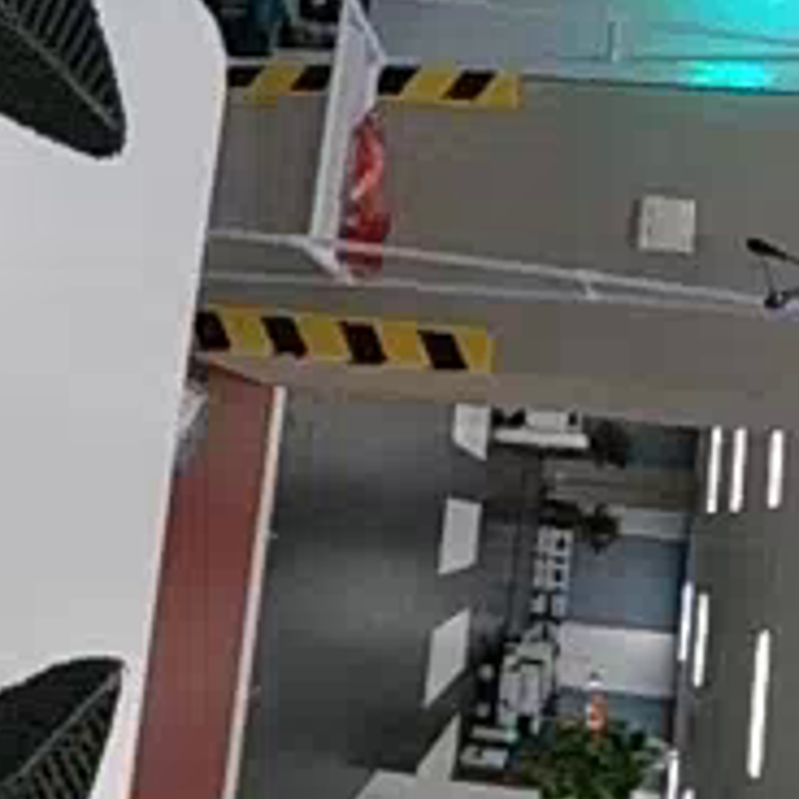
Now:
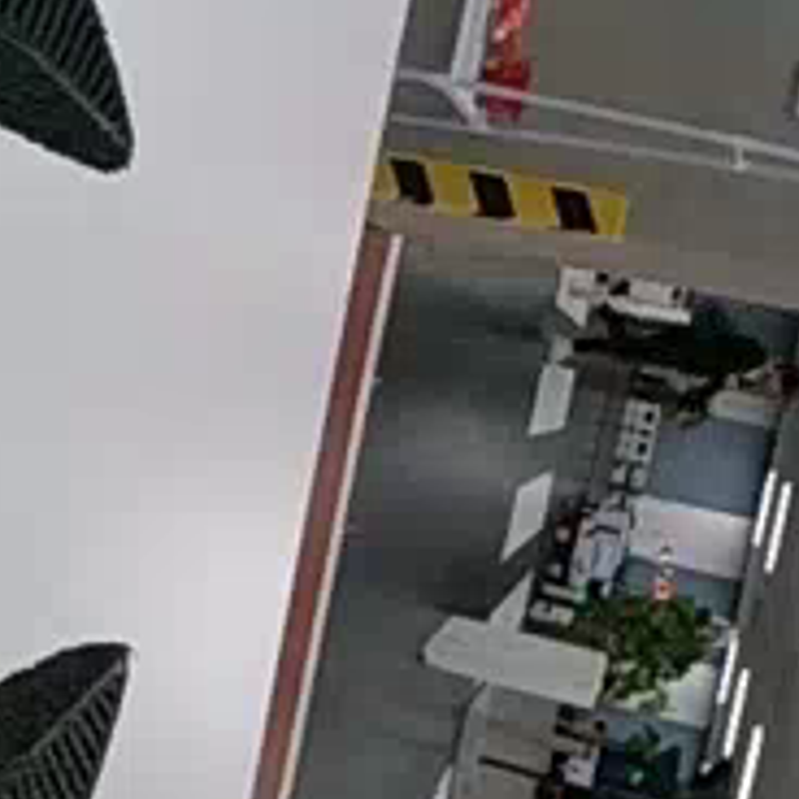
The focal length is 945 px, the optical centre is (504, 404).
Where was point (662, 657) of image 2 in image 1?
[601, 789]
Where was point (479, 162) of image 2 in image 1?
[346, 313]
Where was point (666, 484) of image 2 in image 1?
[587, 608]
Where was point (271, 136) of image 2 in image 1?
[72, 321]
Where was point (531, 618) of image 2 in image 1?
[463, 765]
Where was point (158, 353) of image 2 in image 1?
out of view
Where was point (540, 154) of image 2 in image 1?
[402, 300]
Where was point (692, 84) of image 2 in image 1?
[540, 226]
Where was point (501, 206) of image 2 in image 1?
[372, 352]
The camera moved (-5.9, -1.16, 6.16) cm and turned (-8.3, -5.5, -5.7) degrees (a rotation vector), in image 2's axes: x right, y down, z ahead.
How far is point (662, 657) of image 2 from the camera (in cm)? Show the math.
In image 1: (601, 789)
Lens distortion: small
Without the rotation = (601, 789) rotated by (8.3, 5.5, 5.7) degrees = (656, 653)
Disparity in x = 656 − 662 = -6 px, too small to triangulate
Estimated depth ≈ 892.5 cm
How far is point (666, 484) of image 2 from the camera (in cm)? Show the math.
In image 1: (587, 608)
Lens distortion: small
Without the rotation = (587, 608) rotated by (8.3, 5.5, 5.7) degrees = (663, 481)
Disparity in x = 663 − 666 = -3 px, too small to triangulate
Estimated depth ≈ 1420.0 cm
